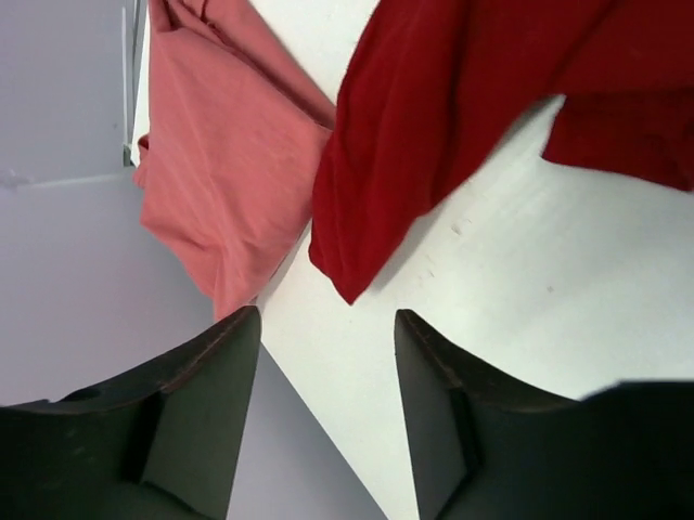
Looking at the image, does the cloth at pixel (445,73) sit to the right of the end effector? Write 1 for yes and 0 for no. 1
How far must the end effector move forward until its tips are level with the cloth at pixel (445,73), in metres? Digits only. 0.105
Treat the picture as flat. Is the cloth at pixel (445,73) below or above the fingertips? above
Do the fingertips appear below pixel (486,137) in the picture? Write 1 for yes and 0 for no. 1
